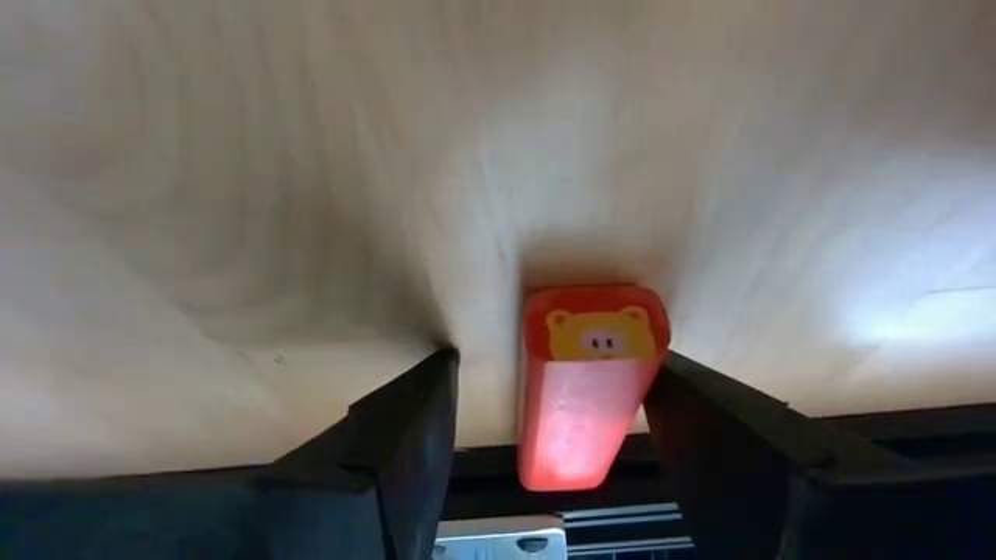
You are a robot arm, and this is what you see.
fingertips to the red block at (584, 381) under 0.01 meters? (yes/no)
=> no
